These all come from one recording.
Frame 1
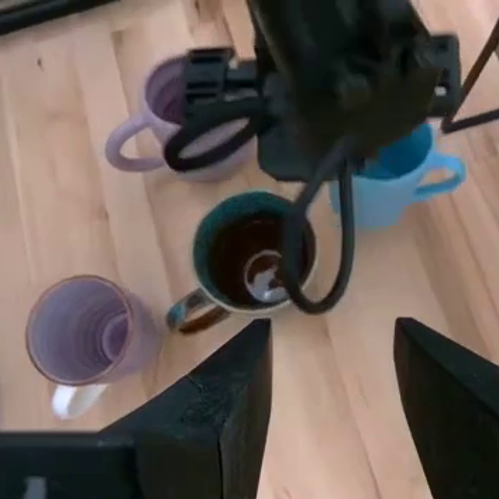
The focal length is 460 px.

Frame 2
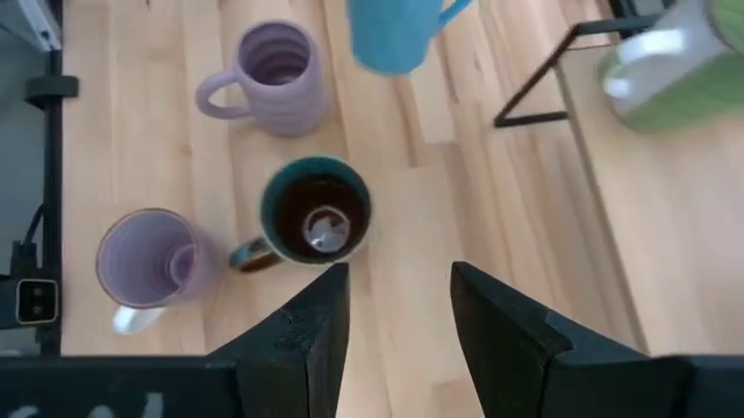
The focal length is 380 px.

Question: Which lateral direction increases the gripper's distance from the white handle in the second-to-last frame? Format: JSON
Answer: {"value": "right"}

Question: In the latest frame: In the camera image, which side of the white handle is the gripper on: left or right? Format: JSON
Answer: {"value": "left"}

